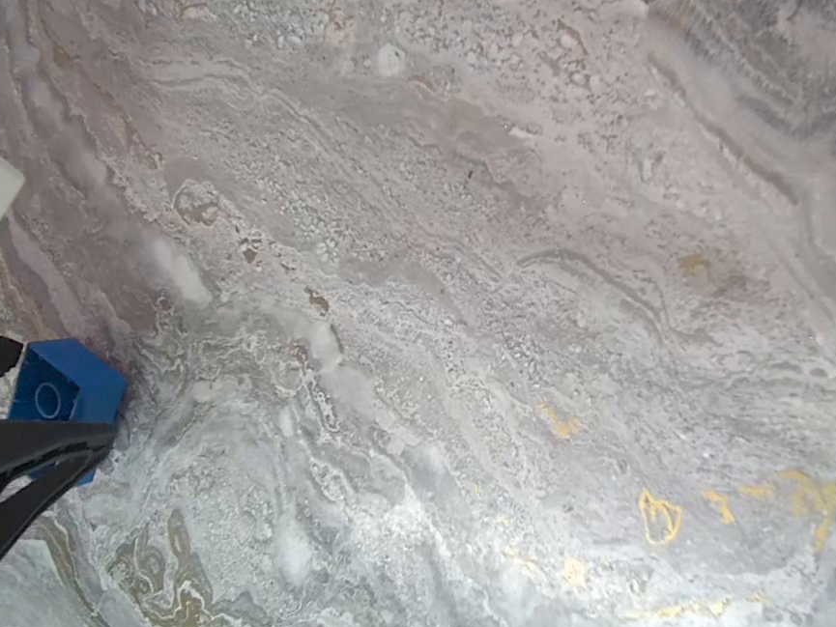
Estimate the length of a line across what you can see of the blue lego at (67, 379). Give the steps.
Physical size ≈ 4.2 cm
Endpoints: (16, 379), (126, 381)
Size in pixels = √((126 - 16)² + (381 - 379)²) = 110 px
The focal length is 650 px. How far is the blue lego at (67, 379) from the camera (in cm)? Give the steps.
Depth = focal length · physical size / size in pixels = 650 · 4.2 / 110 = 24.8 cm
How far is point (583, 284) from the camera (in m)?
0.207
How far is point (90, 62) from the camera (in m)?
0.260
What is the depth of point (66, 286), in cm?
27.4
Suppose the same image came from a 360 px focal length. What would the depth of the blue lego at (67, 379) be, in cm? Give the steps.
Depth = focal length · physical size / size in pixels = 360 · 4.2 / 110 = 13.7 cm
